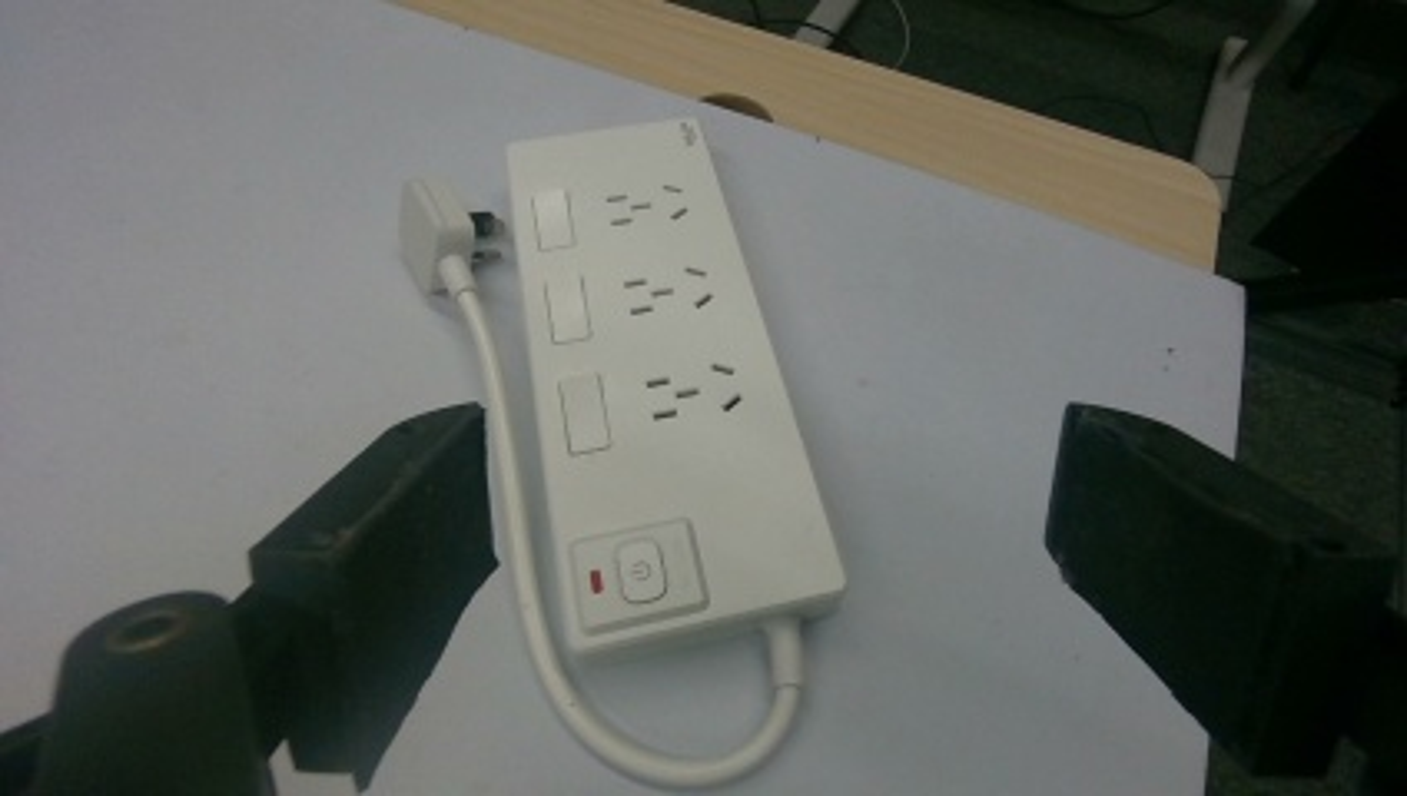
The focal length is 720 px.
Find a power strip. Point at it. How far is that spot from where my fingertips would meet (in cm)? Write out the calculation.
Where the fingertips would meet: pixel (758, 452), depth ≈ 11.2 cm
Power strip: pixel (691, 542), depth ≈ 22.0 cm
Ahead = object depth - fingertip depth = 22.0 - 11.2 = 10.8 cm
Right of the fingertips ≈ -1.2 cm
Down from the fingertips ≈ 3.5 cm
Total distance = sqrt(ahead^2 + right^2 + down^2) = sqrt(10.8^2 + (-1.2)^2 + 3.5^2) = 11.4 cm
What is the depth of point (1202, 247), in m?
0.345
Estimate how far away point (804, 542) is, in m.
0.222
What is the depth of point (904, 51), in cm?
129.7
